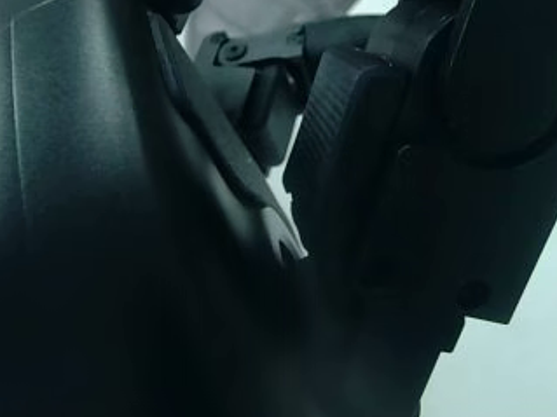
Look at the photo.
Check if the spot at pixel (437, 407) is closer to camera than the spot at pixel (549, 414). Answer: No
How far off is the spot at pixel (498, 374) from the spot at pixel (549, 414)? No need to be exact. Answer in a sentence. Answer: The distance from the spot at pixel (549, 414) to the spot at pixel (498, 374) is 3 centimeters.
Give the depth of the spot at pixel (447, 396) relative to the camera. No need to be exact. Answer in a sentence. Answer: Looking through the camera, the spot at pixel (447, 396) is about 29 centimeters away.
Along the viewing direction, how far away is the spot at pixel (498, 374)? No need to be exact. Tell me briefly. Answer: The spot at pixel (498, 374) sits 27 centimeters from the camera.
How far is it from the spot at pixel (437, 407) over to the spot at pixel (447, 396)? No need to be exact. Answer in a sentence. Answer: The direct distance between the spot at pixel (437, 407) and the spot at pixel (447, 396) works out to 1 centimeter.
